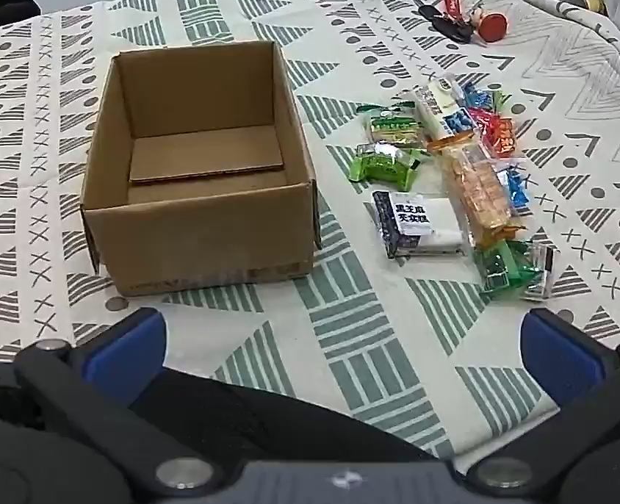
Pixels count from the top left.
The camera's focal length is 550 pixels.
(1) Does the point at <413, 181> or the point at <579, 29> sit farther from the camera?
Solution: the point at <579, 29>
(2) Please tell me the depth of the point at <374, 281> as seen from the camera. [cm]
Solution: approximately 42 centimeters
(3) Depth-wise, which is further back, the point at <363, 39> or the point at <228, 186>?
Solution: the point at <363, 39>
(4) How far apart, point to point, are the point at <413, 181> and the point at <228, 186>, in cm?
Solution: approximately 17 centimeters
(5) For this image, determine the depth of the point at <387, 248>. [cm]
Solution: approximately 43 centimeters
